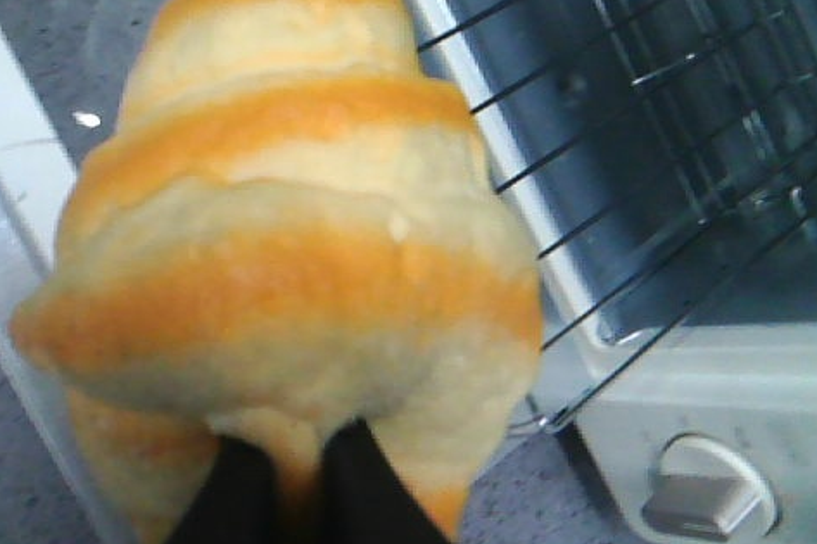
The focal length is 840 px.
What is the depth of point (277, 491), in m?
0.10
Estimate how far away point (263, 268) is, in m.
0.10
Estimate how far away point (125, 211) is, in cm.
11.3
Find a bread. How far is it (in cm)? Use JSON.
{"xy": [291, 256], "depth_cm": 10.2}
